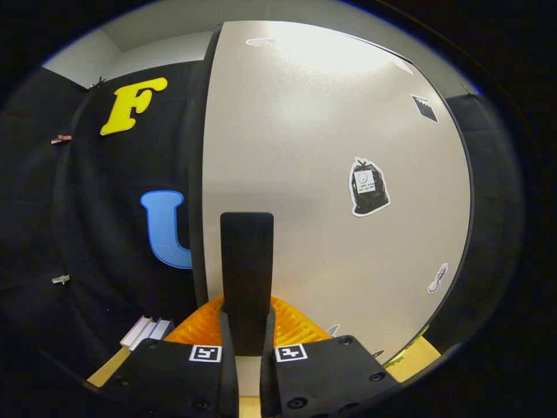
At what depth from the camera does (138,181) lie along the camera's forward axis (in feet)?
1.528

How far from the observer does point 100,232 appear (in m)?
0.429

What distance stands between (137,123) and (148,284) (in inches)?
24.90

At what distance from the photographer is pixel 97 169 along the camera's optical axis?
44.2 cm

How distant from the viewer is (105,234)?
433mm

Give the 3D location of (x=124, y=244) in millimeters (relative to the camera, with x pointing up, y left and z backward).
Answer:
(-127, 482, -447)

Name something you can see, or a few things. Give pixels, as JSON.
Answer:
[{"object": "dark upright handle", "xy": [247, 273]}]

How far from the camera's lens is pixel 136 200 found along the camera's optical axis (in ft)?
1.523

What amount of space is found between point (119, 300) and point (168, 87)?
0.916 m

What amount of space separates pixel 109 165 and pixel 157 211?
299mm

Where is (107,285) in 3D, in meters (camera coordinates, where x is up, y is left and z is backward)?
(-0.311, 0.593, -0.413)

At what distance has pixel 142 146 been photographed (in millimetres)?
466

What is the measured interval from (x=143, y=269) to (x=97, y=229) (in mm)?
248

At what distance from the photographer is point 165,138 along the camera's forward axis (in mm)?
472

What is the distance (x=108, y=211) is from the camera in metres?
0.444
